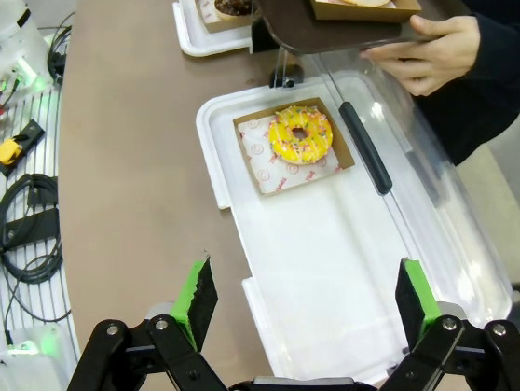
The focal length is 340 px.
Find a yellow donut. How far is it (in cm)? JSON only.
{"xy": [296, 150], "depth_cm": 48.0}
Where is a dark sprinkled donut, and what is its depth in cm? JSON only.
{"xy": [235, 1], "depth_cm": 62.0}
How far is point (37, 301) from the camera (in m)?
0.483
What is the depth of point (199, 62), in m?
0.578
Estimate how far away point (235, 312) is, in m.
0.404
